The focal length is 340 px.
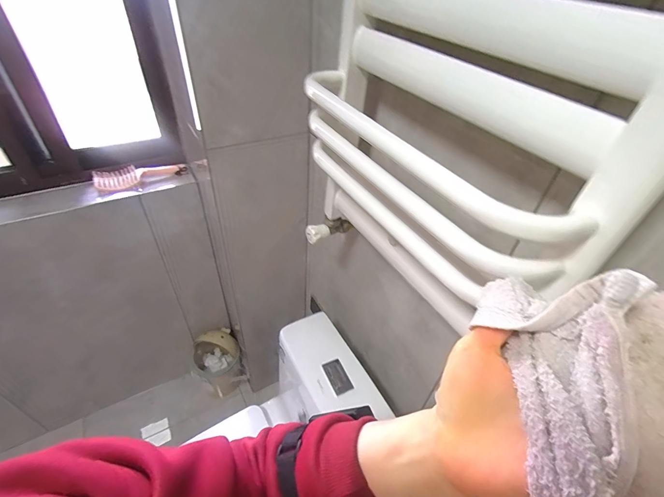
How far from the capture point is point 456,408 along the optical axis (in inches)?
8.57

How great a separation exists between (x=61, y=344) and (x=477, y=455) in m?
1.298

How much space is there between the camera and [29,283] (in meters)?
0.926

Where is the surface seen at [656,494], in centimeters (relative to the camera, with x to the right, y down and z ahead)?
(13.6, 10.3, 14.4)

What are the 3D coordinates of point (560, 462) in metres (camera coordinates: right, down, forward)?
(0.107, 0.100, 0.161)

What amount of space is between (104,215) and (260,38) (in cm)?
63.2

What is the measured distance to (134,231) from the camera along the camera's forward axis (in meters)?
0.988

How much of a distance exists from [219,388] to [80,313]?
660mm

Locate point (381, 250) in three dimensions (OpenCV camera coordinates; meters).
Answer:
(0.096, 0.003, 0.670)

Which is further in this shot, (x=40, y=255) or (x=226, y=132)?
(x=40, y=255)

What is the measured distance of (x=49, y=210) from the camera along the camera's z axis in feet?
2.791

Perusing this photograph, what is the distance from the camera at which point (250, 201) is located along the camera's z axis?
3.048 ft

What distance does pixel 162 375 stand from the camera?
139.8 centimetres

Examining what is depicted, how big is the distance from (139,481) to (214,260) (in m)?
1.015

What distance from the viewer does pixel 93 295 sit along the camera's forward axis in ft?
3.392

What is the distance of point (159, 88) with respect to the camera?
0.890 metres

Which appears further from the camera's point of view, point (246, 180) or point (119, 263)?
point (119, 263)

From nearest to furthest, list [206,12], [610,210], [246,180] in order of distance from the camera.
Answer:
1. [610,210]
2. [206,12]
3. [246,180]

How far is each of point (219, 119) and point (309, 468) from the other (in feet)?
2.093

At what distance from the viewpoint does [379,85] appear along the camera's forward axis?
0.585 metres

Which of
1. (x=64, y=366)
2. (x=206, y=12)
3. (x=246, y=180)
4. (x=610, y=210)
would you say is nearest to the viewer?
(x=610, y=210)

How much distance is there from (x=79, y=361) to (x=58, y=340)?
0.388 ft

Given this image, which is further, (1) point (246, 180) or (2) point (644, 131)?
(1) point (246, 180)
